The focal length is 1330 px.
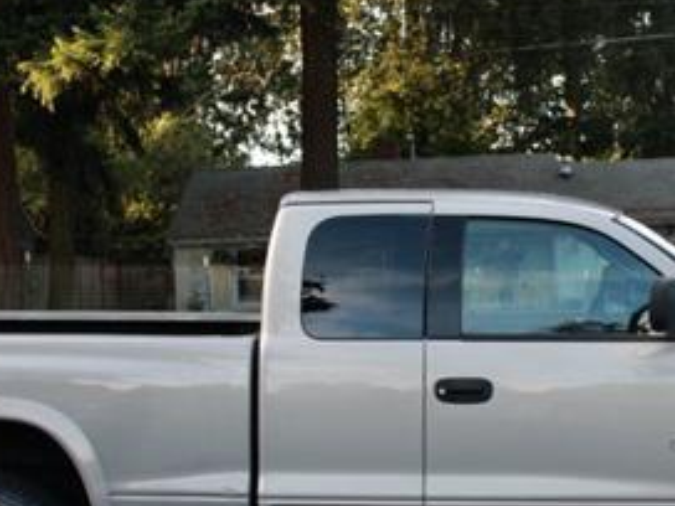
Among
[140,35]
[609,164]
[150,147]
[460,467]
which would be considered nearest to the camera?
[460,467]

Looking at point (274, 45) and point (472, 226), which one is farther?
point (274, 45)

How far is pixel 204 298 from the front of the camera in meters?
36.0

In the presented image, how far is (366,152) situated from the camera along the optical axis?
4644cm

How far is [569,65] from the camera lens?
101 ft

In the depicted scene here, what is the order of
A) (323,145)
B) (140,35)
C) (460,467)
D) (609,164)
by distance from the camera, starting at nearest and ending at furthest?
(460,467), (140,35), (323,145), (609,164)

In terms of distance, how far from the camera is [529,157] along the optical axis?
137ft

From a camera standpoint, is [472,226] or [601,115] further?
[601,115]

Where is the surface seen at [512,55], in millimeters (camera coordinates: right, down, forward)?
(3985, -4470, 30451)

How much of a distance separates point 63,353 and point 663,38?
36.8 m

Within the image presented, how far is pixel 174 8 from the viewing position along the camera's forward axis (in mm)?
20651

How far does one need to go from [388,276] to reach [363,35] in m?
38.1

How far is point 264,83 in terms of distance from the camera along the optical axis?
40231mm

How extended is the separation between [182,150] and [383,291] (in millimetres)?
49356

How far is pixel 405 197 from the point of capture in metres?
5.45

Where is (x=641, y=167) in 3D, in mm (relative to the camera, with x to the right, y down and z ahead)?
(9521, -2678, 41531)

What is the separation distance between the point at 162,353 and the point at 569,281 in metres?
1.63

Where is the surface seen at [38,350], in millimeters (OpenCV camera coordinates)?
(-1188, 393, 5344)

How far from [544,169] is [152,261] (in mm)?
18022

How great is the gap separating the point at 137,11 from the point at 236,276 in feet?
58.3

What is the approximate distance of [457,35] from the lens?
2812cm

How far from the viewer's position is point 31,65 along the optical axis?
2012cm

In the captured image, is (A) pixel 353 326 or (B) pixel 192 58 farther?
(B) pixel 192 58
